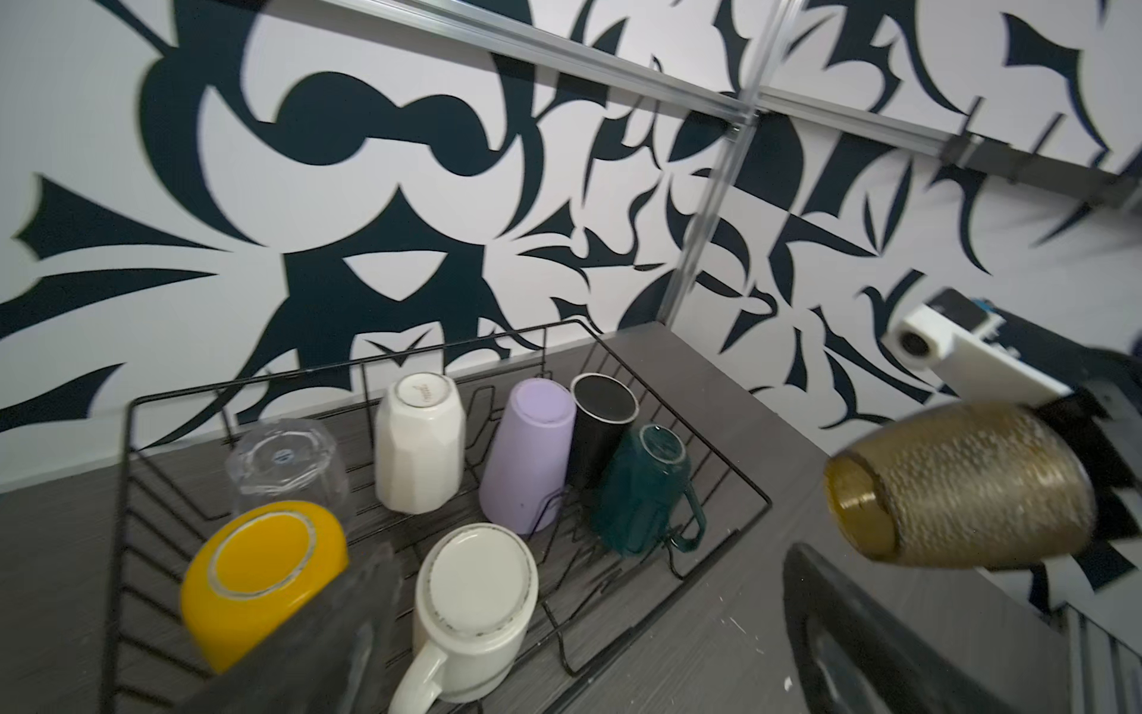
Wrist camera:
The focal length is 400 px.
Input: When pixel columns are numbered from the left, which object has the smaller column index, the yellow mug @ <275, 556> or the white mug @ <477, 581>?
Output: the yellow mug
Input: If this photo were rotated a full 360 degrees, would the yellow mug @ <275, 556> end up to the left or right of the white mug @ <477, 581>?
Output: left
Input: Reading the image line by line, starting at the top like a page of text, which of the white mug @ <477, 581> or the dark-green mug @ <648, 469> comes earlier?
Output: the dark-green mug
